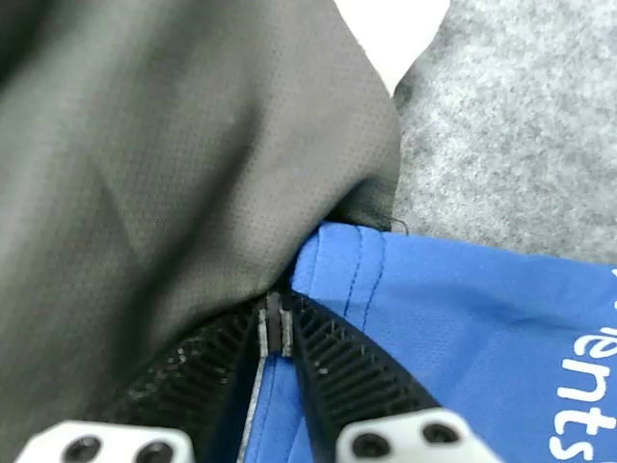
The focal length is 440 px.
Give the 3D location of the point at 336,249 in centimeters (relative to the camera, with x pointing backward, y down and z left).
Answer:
(-11.6, 0.6, -1.0)

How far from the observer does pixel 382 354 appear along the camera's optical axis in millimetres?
96

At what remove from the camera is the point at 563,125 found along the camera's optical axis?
0.127m

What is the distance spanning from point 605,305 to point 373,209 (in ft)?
0.215

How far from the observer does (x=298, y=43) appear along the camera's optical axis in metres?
0.110

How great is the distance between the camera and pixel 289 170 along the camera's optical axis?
0.365ft

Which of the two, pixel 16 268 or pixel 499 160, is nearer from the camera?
pixel 16 268

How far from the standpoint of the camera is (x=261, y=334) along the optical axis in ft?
0.378

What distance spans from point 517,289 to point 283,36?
0.289 ft

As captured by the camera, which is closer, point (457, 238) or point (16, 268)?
point (16, 268)

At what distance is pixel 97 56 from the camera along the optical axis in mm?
94

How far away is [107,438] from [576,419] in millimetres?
119

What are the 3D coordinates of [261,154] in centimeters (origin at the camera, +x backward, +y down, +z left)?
(-11.2, -1.8, 0.9)

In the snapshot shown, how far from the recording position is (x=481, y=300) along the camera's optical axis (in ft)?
0.381

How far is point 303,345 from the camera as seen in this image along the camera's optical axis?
3.95 inches

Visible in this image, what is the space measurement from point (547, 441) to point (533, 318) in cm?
3.5

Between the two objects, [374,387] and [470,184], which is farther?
[470,184]

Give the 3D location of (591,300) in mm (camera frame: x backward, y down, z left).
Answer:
(-116, 20, -77)

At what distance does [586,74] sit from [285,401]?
12.6cm

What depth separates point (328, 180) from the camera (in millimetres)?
109

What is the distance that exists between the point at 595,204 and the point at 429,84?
6.0cm
